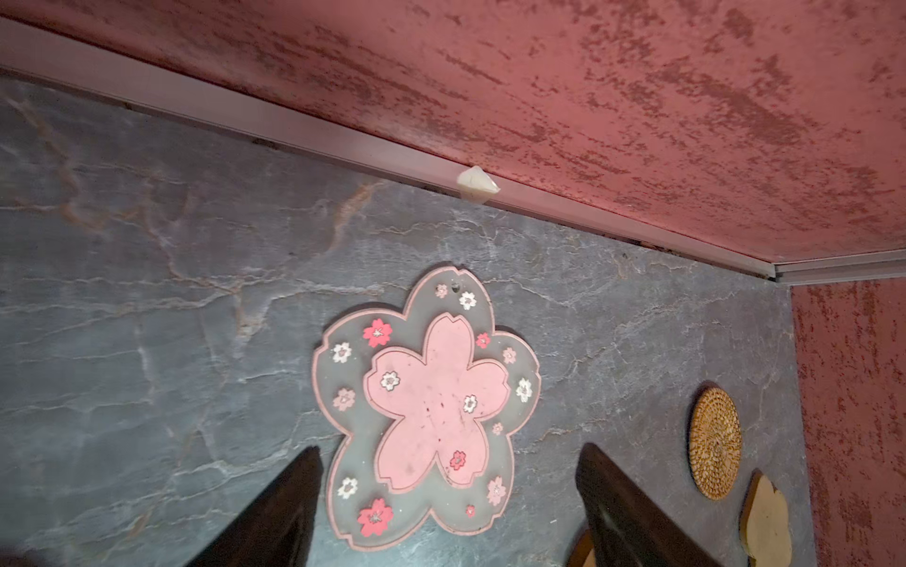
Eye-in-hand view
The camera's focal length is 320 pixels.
<question>how far do I still have to push forward to be even with the scuffed brown disc seen at <715, 438></question>
<answer>The scuffed brown disc seen at <715, 438> is 0.173 metres ahead.</answer>
<question>Need depth of the flower coaster seen at <429, 382> from the camera.</question>
<answer>0.196 metres.</answer>
<question>In order to align with the scuffed brown disc seen at <715, 438>, should the arm translate left or right?</question>
<answer>Right, I think.</answer>
<question>Tell me if the tool tip is pointed at the flower coaster seen at <429, 382> with no more than 0.04 metres of miss.</question>
<answer>nope</answer>
